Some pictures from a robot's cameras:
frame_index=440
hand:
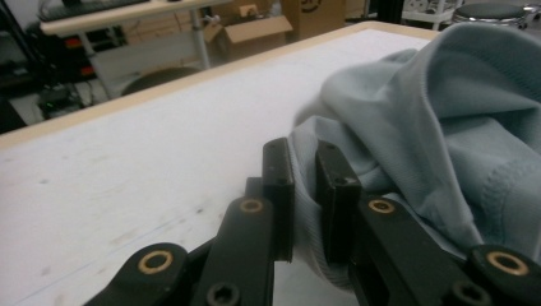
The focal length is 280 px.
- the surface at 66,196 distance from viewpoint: 21.5cm
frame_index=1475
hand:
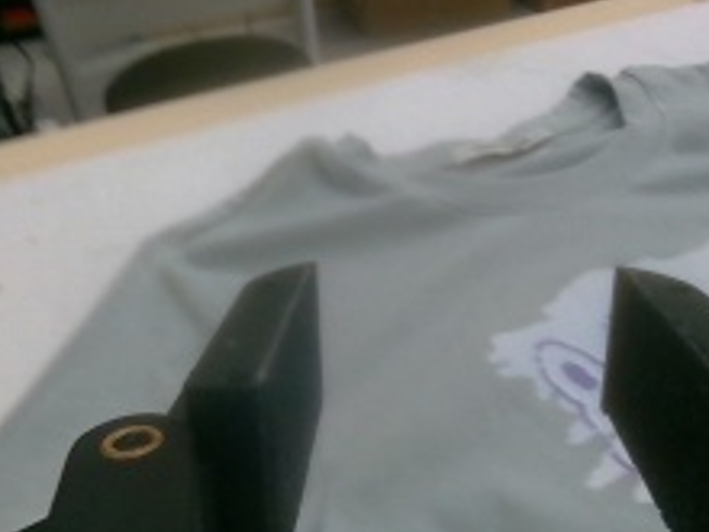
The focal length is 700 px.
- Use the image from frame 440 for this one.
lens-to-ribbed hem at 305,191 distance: 9.0cm
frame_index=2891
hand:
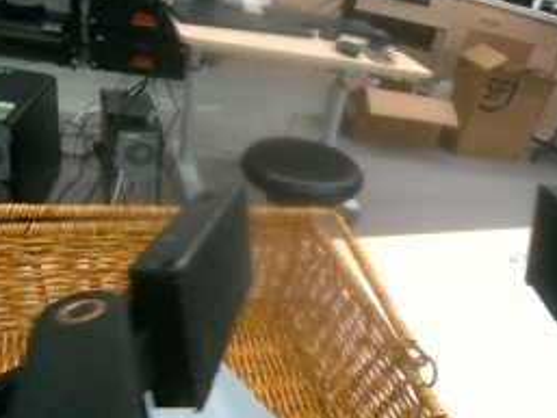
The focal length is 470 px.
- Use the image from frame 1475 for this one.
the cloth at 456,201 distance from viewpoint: 31.2cm
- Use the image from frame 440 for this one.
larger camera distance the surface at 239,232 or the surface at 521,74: the surface at 521,74
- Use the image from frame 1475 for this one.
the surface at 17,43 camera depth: 250.4cm
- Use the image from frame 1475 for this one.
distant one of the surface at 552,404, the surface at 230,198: the surface at 230,198
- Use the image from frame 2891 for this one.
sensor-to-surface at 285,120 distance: 208.7cm
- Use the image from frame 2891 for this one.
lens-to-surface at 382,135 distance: 244.2cm
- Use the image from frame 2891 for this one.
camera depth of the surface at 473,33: 264.4cm
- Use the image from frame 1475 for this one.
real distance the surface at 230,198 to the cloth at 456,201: 10.5cm
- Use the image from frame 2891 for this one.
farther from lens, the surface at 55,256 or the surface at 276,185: the surface at 276,185
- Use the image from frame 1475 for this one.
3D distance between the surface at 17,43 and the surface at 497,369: 268.8cm
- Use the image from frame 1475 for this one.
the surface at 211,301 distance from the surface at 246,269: 2.3cm
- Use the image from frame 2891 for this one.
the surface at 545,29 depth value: 268.3cm
